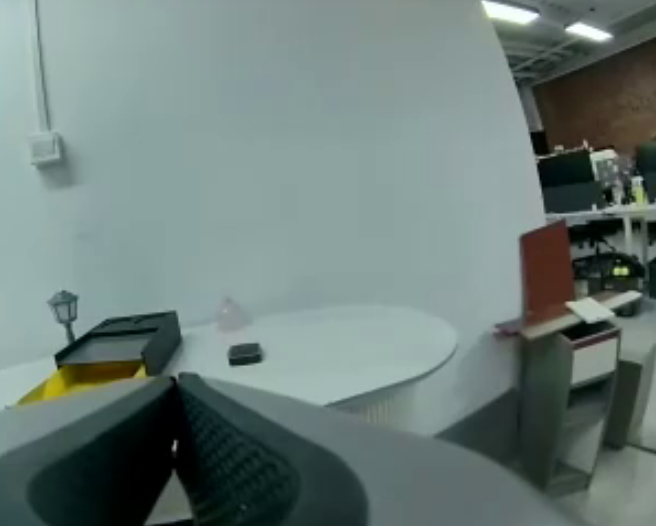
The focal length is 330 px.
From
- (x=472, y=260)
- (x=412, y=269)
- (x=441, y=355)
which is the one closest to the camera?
(x=441, y=355)

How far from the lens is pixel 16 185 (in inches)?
23.98

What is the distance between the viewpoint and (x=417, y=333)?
2.288ft

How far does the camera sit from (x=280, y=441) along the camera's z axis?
0.076 metres

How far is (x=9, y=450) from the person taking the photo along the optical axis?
0.044 meters

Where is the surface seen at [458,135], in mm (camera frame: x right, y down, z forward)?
(538, -477, 1323)

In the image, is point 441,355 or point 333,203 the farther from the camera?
point 333,203

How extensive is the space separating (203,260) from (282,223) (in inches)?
10.30

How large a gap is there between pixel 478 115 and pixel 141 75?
4.344ft

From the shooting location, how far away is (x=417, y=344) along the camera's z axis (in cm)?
64.9

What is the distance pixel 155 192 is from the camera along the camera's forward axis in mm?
805

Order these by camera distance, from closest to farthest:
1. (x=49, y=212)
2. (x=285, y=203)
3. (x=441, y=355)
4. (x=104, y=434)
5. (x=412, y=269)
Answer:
(x=104, y=434)
(x=441, y=355)
(x=49, y=212)
(x=285, y=203)
(x=412, y=269)

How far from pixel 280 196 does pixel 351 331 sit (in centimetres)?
45.0

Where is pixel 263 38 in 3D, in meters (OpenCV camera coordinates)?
(-0.158, -0.720, 0.926)

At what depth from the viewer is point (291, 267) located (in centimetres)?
101.3

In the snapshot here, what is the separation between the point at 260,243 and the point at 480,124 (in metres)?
1.077

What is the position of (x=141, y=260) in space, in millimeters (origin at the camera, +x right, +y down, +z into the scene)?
(-494, 4, 803)

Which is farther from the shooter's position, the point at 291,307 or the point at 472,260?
the point at 472,260

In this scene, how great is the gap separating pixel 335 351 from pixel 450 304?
803mm

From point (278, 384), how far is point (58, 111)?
2.980ft

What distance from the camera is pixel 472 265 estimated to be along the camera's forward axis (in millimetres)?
1377

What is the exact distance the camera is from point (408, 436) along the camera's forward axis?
3.35 inches

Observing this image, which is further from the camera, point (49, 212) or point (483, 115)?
point (483, 115)
